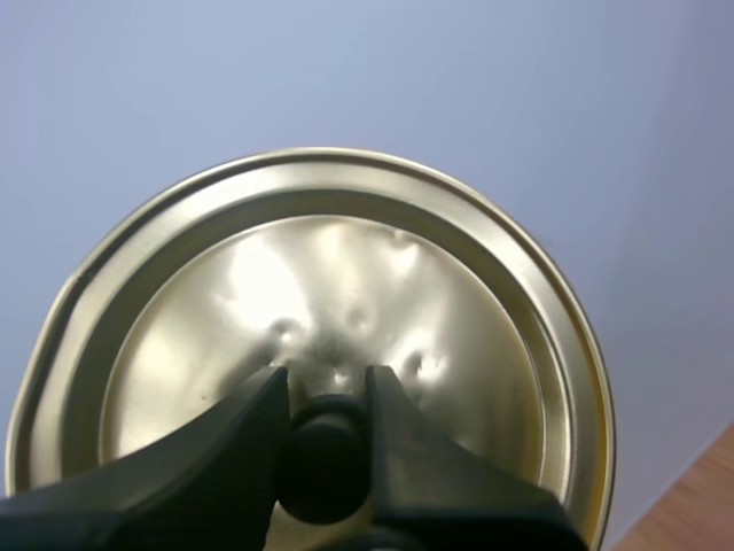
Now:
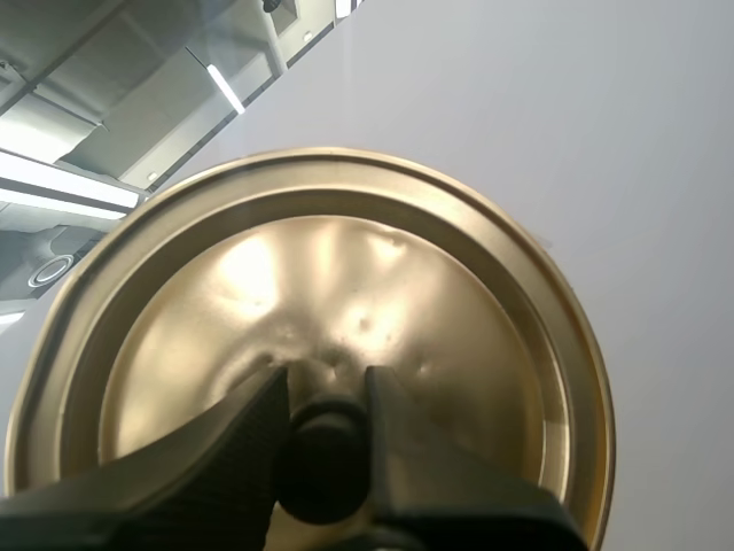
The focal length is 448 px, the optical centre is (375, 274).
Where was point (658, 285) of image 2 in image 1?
[499, 139]
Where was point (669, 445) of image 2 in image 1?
hidden
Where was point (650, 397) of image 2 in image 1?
hidden
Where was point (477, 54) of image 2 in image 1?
out of view
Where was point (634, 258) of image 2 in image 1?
[477, 109]
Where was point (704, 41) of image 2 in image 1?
out of view
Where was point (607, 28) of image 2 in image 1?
out of view
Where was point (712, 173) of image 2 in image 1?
[560, 16]
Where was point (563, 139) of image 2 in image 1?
out of view
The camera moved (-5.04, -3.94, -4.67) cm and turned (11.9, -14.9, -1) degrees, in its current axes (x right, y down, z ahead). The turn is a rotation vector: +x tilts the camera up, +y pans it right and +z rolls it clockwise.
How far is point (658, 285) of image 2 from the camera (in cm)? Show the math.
Same point in image 1: (499, 139)
Lens distortion: small
With the camera's turn undone = (499, 139) rotated by (-11.9, 14.9, 1) degrees = (631, 230)
Shift in y = 230 - 285 = -55 px
Pixels from centre = 230 - 274 = -44 px
Depth = (focal length * move down - pixels from centre * move ahead) / shift = (448 * (-3.94) - (-44) * (-4.67)) / (-55) = (-1765.12 - 205.48) / (-55) = -1970.6 / (-55) = 35.8 cm
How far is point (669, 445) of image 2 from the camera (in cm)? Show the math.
Same point in image 1: hidden, so can't triangulate
Depth by eye ~ 32.5 cm
